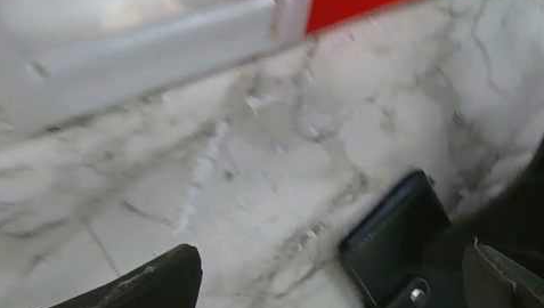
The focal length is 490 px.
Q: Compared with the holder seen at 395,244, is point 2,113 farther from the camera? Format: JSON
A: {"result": false}
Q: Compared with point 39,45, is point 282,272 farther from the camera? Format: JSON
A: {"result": true}
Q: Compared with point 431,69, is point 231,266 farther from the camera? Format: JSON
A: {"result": false}
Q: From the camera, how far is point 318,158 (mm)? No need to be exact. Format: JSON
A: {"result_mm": 272}
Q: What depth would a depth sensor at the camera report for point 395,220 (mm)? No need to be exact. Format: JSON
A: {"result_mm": 283}
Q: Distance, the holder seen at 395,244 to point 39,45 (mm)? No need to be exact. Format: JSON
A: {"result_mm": 200}
